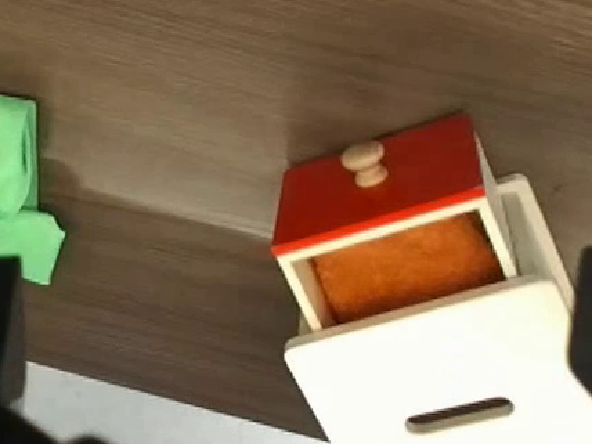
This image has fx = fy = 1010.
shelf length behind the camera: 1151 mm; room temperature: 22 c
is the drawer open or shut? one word open
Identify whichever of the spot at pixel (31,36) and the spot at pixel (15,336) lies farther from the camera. the spot at pixel (31,36)
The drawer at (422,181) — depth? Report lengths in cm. ~54.6 cm
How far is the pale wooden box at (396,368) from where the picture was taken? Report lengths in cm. ~56.2 cm
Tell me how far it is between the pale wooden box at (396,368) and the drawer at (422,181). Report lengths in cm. ~10.2 cm
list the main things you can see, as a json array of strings ["white box with a slot", "red-fronted drawer", "wooden knob", "green cloth", "wood-grain tabletop"]
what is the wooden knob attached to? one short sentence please the knob is attached to the red front of the drawer.
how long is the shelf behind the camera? 1151 mm
